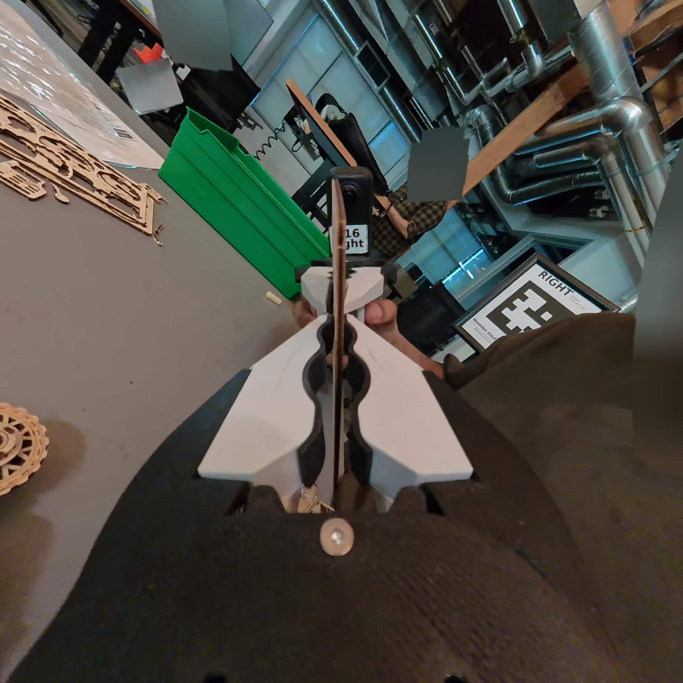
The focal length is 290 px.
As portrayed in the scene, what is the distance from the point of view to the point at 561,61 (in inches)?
85.02

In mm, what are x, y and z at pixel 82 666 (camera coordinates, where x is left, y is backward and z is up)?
(34, -38, -43)

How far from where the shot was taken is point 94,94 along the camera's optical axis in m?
0.436

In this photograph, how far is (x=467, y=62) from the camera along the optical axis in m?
3.281

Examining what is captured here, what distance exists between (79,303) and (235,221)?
0.298 m

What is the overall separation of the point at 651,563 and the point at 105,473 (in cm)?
28.9

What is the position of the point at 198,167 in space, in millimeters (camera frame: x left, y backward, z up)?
(206, -413, 251)

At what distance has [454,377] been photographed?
0.435 meters

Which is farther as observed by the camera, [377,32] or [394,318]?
[377,32]

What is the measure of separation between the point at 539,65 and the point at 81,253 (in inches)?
128.15

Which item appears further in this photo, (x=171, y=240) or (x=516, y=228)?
(x=516, y=228)

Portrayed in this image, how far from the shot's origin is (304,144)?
5.950 feet

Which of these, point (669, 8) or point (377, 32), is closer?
point (669, 8)

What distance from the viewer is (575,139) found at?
228.3cm

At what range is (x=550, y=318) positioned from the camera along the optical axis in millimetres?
763

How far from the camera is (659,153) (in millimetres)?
1813

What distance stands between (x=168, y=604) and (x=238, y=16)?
6.423m

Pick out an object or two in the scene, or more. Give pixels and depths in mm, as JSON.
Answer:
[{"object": "thin wooden parts sheet", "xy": [338, 229], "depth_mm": 107}, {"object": "grey table", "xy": [148, 332], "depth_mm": 224}, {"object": "green bin", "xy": [236, 207], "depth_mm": 435}, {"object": "wooden wheel", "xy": [18, 447], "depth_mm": 101}]
